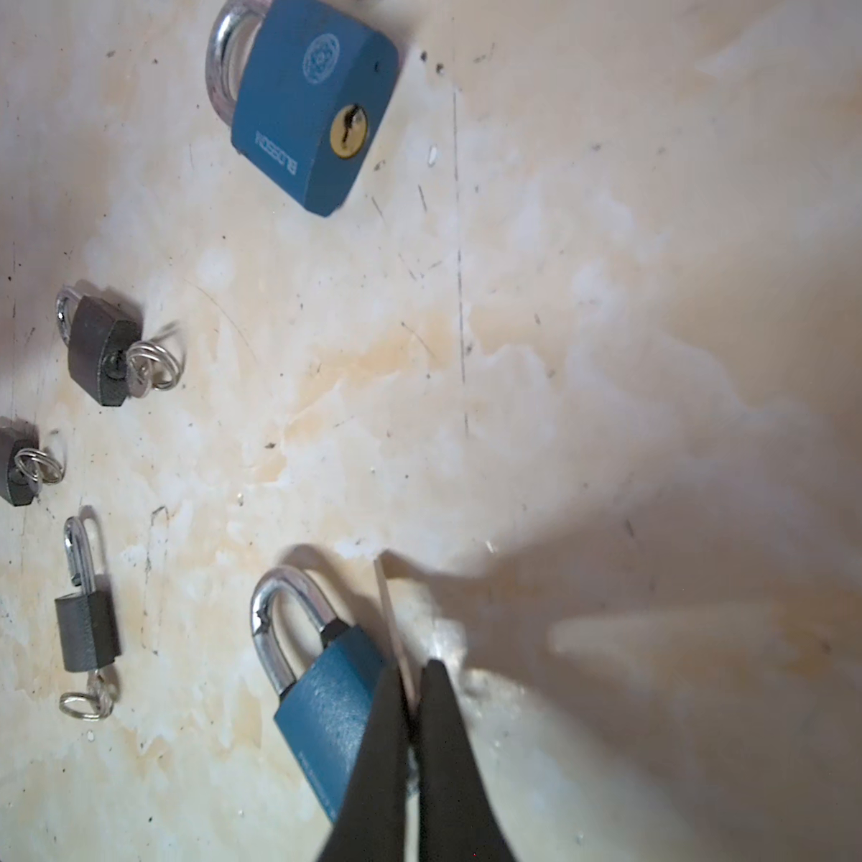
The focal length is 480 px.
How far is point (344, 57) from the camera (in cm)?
10.1
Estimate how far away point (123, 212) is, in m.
0.182
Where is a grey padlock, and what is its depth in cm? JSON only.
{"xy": [120, 366], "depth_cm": 17.6}
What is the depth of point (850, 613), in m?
0.071
